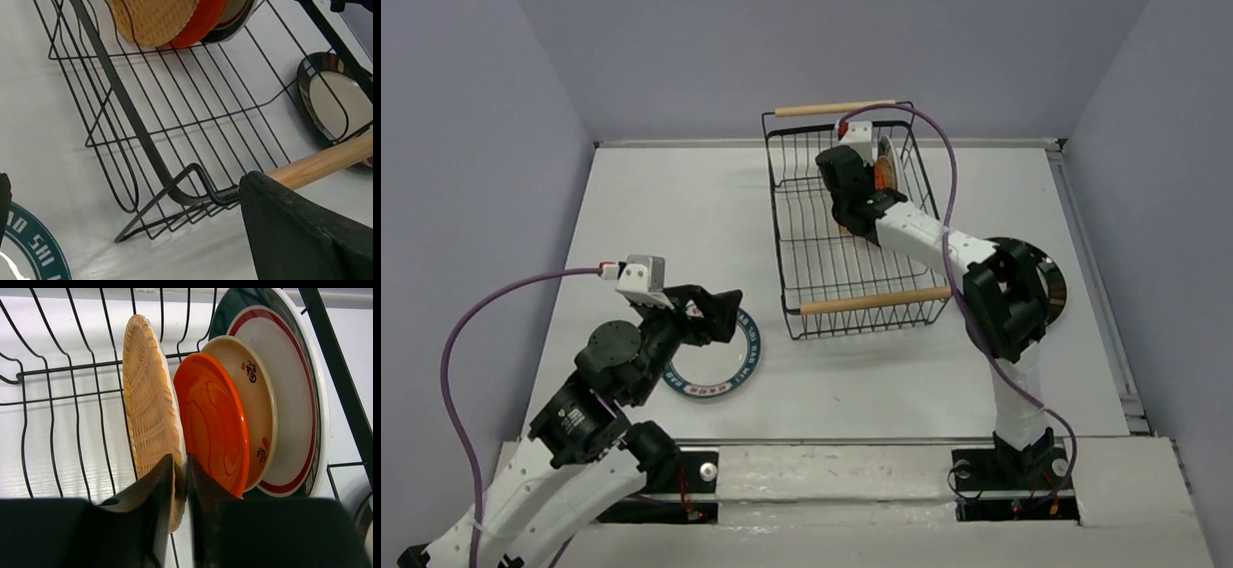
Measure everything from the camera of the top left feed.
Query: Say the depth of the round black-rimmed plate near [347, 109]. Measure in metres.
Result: Depth: 0.705 m.
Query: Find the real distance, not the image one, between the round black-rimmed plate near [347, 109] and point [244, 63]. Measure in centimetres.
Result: 18.9 cm
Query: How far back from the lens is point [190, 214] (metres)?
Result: 0.473 m, roughly.
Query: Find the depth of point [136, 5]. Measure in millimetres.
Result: Maybe 544 mm.
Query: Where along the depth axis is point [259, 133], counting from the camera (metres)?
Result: 0.591 m, roughly.
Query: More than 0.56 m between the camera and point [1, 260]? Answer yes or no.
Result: no
